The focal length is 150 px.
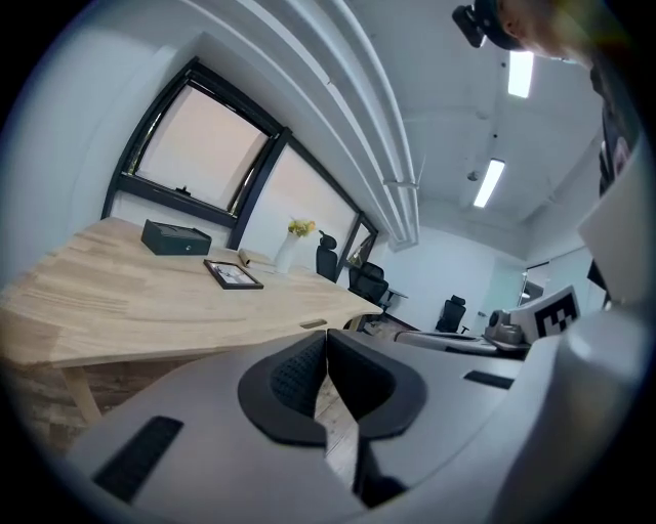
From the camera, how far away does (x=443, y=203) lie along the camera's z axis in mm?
3273

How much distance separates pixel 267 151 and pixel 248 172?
218 millimetres

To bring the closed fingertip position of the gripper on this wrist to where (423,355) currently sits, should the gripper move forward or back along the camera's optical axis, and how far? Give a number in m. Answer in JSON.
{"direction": "back", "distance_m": 0.043}

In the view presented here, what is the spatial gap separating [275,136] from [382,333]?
3.01 metres

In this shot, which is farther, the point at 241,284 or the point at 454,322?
the point at 454,322

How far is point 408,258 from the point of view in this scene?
3.51m

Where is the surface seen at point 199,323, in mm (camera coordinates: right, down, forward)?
(-229, 117, 219)

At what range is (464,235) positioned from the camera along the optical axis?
9.514ft

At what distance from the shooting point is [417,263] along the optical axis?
3.38 meters

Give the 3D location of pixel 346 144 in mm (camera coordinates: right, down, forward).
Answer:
(189, -1078, 1256)

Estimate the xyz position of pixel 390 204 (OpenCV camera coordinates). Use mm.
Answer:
(946, -824, 2152)

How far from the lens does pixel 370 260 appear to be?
312.7 centimetres

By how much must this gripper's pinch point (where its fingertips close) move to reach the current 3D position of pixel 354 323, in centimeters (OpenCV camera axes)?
(16.3, 35.6, 80.8)

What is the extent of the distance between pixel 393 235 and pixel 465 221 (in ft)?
6.33

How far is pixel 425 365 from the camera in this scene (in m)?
0.06

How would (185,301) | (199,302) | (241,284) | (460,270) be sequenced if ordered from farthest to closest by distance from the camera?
(460,270) → (241,284) → (199,302) → (185,301)

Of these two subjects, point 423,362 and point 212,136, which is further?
point 212,136

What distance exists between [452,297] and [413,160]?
289.7 cm

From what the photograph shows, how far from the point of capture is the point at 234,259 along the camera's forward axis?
0.69 metres

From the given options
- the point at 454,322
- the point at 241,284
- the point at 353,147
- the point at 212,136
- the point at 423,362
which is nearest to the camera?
the point at 423,362

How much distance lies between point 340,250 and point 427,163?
2256mm

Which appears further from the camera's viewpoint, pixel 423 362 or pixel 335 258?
pixel 335 258

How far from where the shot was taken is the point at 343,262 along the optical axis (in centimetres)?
244.1

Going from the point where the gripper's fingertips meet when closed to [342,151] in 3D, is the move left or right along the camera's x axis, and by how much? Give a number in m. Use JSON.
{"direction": "right", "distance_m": 0.141}

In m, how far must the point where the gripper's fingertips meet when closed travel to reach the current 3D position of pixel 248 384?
0.07

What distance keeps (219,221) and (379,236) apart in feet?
9.43

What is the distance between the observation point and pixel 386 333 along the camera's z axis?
2.52m
